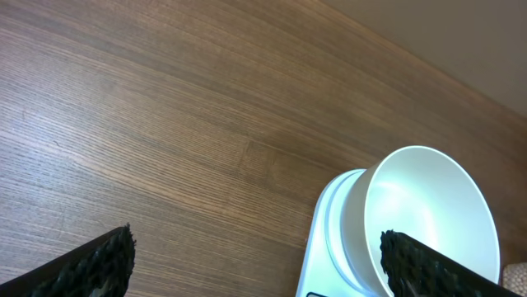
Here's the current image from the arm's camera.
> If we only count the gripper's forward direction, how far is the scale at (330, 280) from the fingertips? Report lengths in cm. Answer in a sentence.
I'd say 13 centimetres.
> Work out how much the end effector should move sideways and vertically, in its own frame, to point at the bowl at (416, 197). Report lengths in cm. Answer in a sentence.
The sideways and vertical offset from the gripper's axis to the bowl at (416, 197) is 19 centimetres to the right and 13 centimetres down.
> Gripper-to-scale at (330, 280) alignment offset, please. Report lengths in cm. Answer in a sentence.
That's 7 centimetres to the right and 18 centimetres down.
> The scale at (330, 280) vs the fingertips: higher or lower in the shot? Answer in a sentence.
The scale at (330, 280) is lower in the shot.
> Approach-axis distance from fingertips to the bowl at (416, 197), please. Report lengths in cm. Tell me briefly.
Estimated 20 centimetres.
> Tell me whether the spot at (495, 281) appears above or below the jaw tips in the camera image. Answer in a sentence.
In the camera image, the spot at (495, 281) is below the jaw tips.
